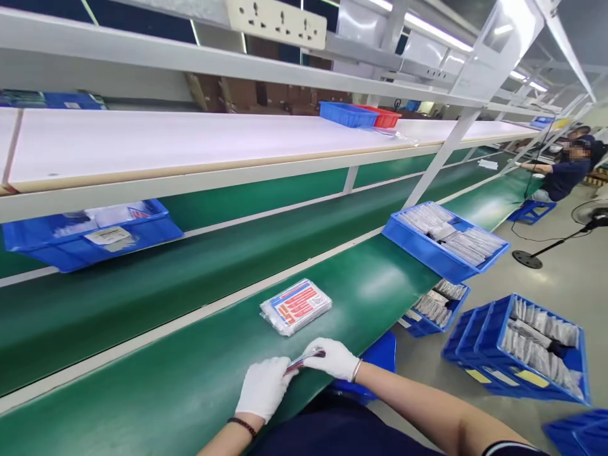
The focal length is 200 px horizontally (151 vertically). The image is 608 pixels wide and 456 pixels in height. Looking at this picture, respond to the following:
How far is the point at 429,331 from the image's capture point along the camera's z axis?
3.519 feet

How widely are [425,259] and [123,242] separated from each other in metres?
1.157

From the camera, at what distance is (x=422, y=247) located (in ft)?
2.629

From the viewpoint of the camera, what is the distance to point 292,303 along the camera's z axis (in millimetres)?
621

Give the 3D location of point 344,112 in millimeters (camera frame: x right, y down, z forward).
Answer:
(134, -510, 660)

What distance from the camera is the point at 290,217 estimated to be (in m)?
1.105

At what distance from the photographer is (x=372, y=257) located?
0.875m

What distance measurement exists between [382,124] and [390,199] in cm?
84.9

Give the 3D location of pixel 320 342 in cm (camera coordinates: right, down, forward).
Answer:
(3.9, 34.0, 45.1)

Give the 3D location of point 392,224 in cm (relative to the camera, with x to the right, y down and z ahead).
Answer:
(41.9, -2.5, 89.5)

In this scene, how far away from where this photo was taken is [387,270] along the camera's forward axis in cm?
81.6

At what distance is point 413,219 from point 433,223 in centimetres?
10.8

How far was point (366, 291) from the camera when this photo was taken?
0.750 m

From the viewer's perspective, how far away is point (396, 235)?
0.898 m

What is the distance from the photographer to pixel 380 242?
3.143 ft

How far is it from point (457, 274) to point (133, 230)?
3.994 ft

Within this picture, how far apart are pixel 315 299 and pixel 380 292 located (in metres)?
0.292
